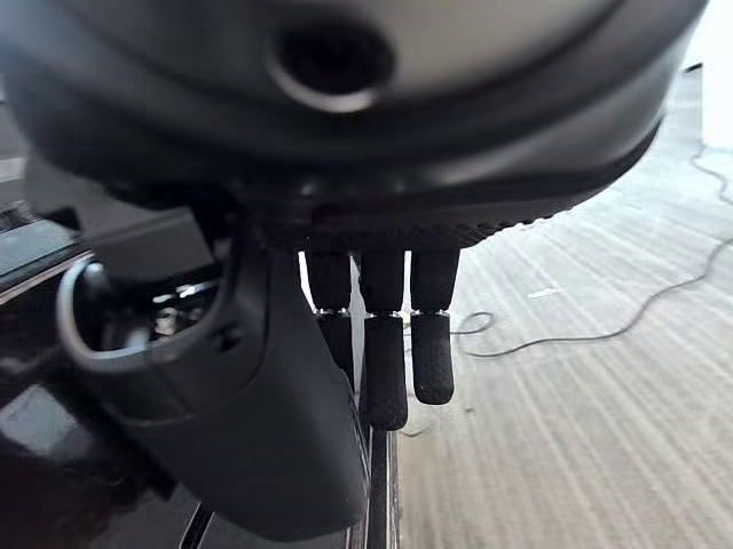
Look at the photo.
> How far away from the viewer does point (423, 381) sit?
128 mm
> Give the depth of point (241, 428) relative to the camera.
58 mm
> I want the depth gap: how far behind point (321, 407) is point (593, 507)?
106 mm
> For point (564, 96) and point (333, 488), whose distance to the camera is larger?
point (333, 488)
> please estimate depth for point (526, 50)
45 mm
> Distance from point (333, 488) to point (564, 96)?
81 mm
